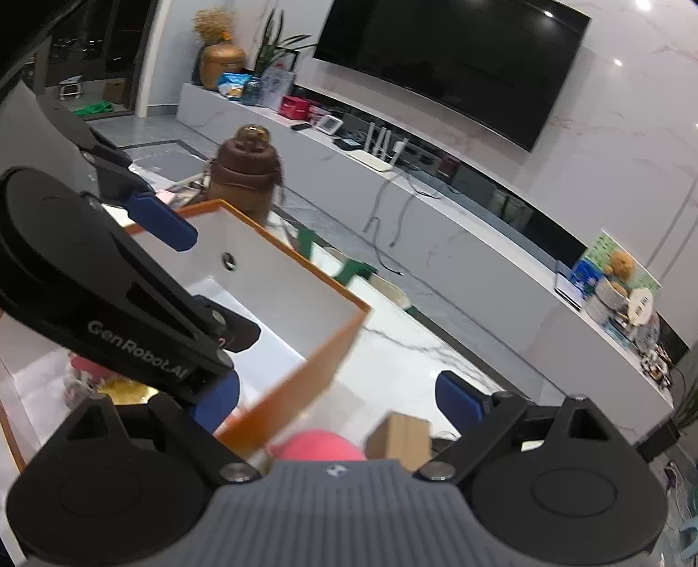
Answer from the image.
In camera coordinates, pixel (504, 267) has a depth of 1.21 m.
Between pixel (540, 94) and pixel (184, 53), the one that comes first in depth is pixel (540, 94).
Along the camera's viewing axis, pixel (212, 87) is 1.87 m out.
